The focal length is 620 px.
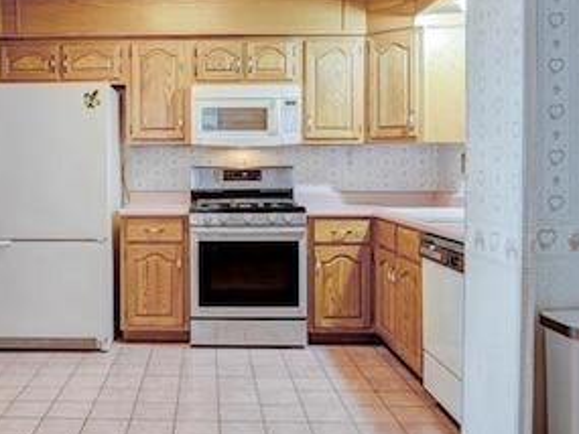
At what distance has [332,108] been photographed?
434 cm

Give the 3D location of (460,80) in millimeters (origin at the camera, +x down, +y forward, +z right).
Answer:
(-910, 4216, 1075)

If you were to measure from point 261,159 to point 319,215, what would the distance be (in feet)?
2.47

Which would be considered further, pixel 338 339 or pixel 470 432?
pixel 338 339

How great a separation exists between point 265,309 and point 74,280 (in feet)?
4.04

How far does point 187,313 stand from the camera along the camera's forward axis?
404 cm

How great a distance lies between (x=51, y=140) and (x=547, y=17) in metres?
2.75

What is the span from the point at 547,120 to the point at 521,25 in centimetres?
43

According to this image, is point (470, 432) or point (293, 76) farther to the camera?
point (293, 76)

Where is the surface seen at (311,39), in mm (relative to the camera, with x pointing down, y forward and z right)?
(-1238, 4263, 134)

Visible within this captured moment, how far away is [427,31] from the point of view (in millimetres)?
4158

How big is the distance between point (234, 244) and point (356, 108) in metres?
1.29

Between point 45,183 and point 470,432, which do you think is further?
point 45,183

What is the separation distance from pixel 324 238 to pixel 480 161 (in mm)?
1764

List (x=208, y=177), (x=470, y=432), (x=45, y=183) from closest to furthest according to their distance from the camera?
(x=470, y=432) < (x=45, y=183) < (x=208, y=177)

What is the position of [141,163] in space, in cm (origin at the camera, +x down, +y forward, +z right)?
(-40, 445, -112)

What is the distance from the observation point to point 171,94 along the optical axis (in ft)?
13.6

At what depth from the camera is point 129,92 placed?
409cm

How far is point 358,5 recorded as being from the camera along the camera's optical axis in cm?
424

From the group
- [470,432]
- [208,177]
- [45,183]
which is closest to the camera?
[470,432]

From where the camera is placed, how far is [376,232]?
4070 millimetres

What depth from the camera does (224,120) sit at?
4167 mm

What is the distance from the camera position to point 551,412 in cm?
245
